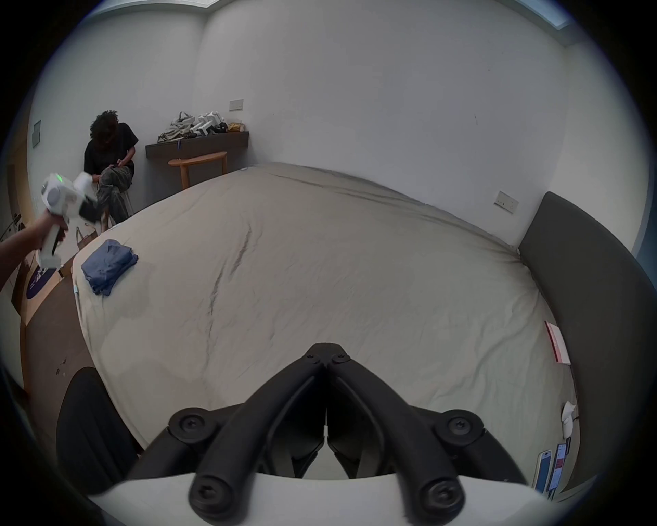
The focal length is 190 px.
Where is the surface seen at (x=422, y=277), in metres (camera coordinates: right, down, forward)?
(0.283, 0.042, 0.540)

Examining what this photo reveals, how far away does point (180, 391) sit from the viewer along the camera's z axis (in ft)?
0.69

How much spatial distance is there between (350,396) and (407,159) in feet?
4.27

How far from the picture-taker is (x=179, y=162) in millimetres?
905

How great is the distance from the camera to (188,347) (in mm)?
277

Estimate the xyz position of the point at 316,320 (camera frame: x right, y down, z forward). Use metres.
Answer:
(-0.026, 0.114, 0.381)

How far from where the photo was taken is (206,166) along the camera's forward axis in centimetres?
127.2

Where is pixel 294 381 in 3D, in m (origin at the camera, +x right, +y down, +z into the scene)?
(-0.014, 0.049, 0.071)

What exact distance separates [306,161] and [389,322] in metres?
1.31

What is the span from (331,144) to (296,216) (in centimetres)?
80.8

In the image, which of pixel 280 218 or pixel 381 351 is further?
pixel 280 218

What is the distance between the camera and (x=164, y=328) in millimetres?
287

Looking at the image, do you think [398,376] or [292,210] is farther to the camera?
[292,210]

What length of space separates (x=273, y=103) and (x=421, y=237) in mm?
1421

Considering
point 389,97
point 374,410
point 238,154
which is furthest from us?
point 238,154

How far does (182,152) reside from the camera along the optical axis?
0.94m

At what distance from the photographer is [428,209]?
1.05 m

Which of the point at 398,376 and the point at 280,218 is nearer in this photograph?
the point at 398,376

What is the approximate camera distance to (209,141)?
1045 mm

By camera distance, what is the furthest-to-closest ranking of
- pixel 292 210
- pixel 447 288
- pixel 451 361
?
pixel 292 210
pixel 447 288
pixel 451 361

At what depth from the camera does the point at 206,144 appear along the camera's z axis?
1039mm

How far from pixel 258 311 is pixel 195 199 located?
70.8 cm

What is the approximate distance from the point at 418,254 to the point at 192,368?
2.318 feet
